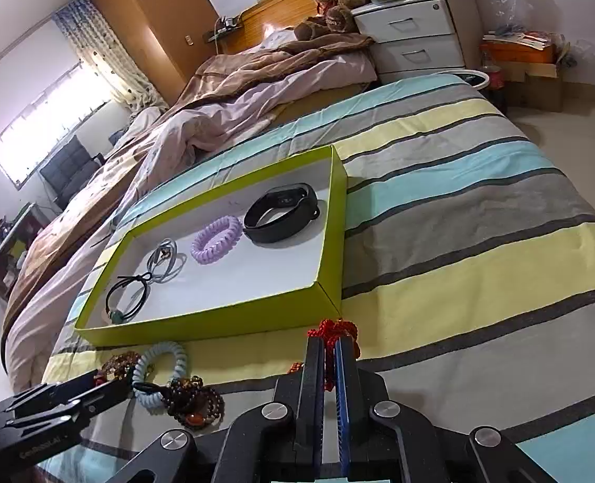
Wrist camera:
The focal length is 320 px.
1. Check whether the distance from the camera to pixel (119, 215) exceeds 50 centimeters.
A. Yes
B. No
A.
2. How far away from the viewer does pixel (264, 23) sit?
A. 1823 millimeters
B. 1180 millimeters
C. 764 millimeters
A.
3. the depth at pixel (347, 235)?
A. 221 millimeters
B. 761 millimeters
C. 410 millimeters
A.
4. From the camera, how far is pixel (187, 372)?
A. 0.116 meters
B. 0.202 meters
B.
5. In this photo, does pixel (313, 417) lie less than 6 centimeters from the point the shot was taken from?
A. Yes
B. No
B.
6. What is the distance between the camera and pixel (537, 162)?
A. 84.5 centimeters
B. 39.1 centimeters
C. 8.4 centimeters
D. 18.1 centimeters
D.
